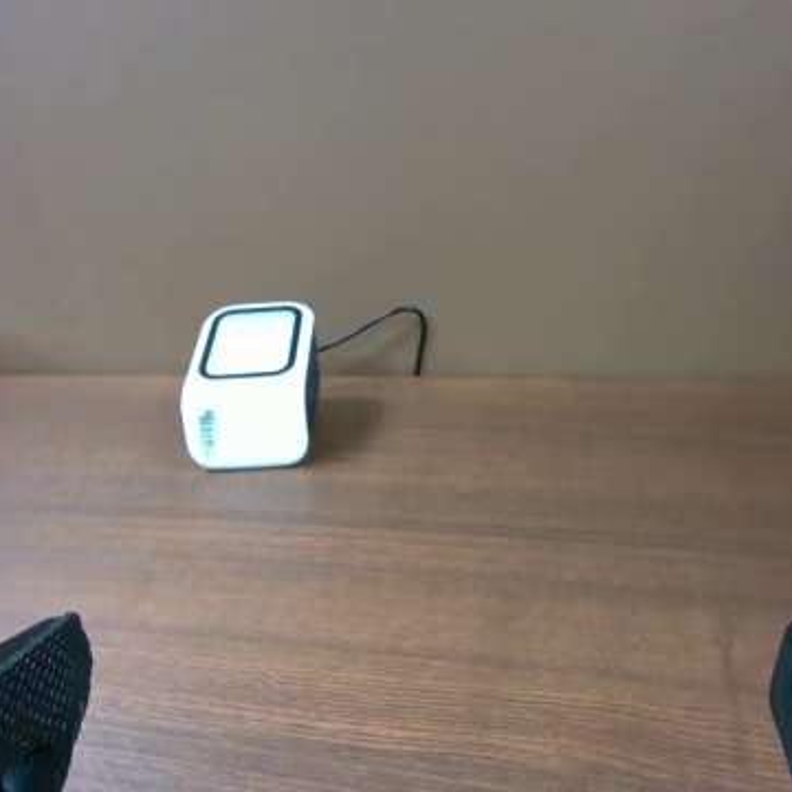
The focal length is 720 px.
how much distance between gripper fingers and the scanner
Reply in plain English.
Close to 426 millimetres.
